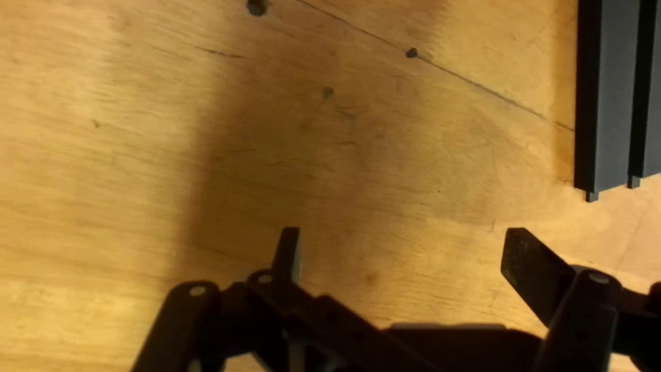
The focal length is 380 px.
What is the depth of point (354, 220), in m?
0.201
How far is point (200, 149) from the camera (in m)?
0.170
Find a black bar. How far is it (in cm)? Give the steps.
Position in the image: (607, 16)
Edge pixels: (576, 99), (632, 101)
Size in pixels = √((632 − 576)² + (101 − 99)²) = 56 px
True size ≈ 3.2 cm
Distance = focal length × true size ÷ size in pixels = 380 × 3.2 ÷ 56 = 21.7 cm
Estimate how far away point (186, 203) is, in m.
0.175
